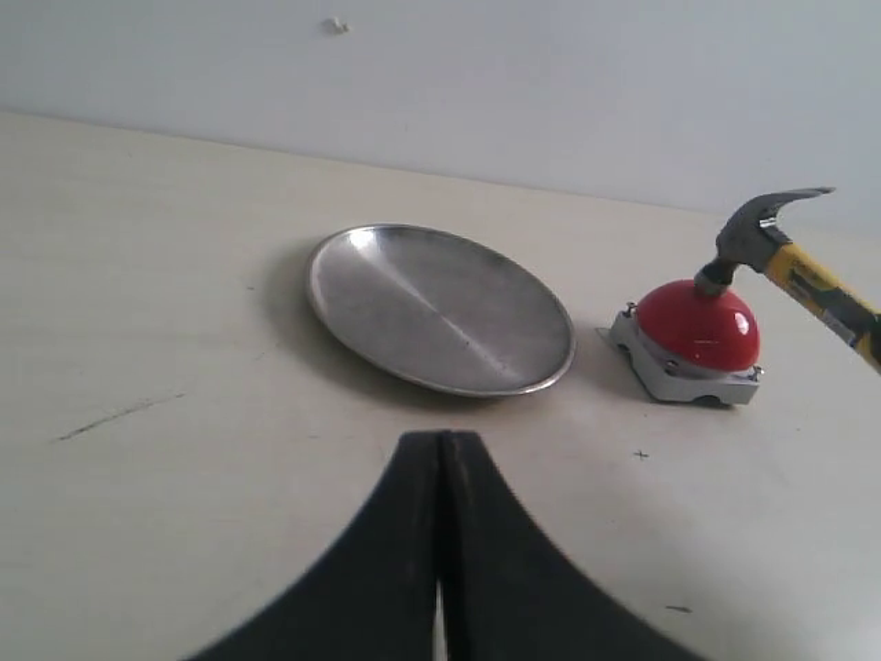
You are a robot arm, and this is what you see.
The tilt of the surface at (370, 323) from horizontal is 8°.
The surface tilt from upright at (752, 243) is 8°.
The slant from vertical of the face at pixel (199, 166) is 90°.
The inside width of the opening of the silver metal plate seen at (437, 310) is 7.3 inches.
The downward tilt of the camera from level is 34°.
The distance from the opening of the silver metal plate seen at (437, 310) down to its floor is 0.7 inches.
